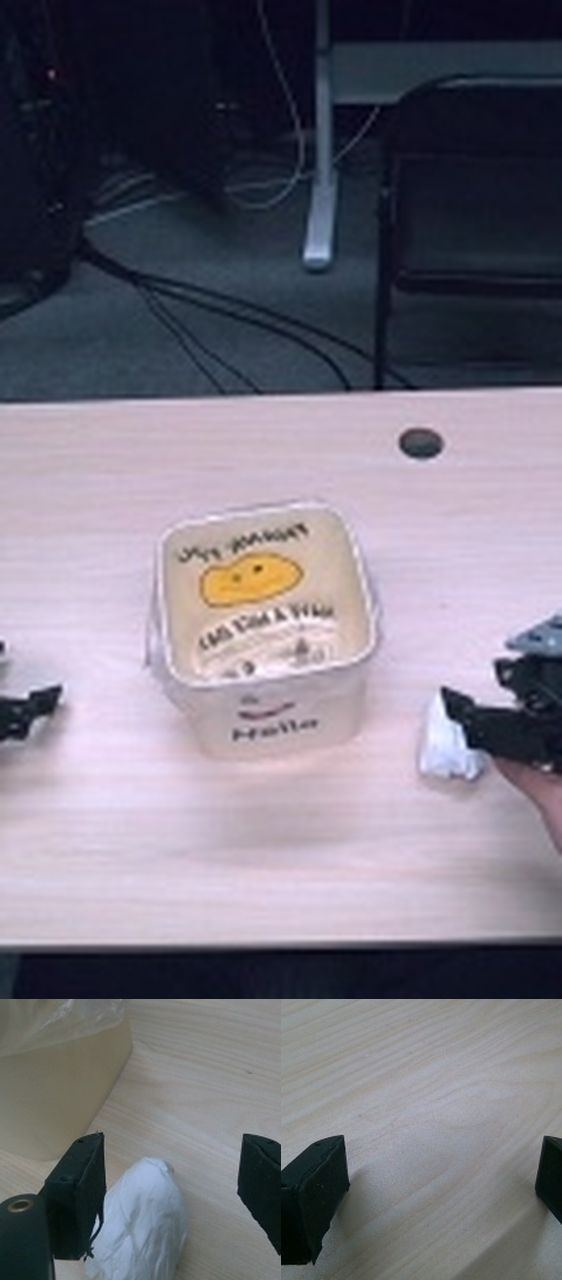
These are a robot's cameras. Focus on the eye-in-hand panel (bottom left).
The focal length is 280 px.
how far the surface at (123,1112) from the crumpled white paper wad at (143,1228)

They're about 4.0 inches apart.

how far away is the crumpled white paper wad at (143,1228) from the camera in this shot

Roughly 5.1 inches.

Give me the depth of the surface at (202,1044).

9.3 inches or so.

